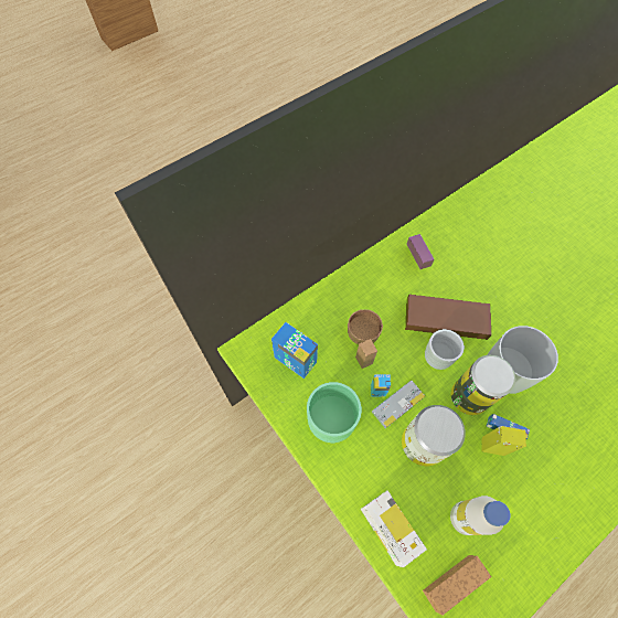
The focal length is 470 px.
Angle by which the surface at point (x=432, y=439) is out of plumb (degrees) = 90
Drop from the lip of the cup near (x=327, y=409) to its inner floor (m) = 0.061
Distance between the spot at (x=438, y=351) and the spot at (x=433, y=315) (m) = 0.067
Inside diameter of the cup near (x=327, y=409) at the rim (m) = 0.079
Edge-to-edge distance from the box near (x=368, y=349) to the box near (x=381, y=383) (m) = 0.032
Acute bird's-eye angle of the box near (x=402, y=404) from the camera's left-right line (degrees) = 37
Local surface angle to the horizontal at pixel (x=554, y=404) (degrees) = 0
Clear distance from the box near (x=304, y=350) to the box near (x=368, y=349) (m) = 0.071
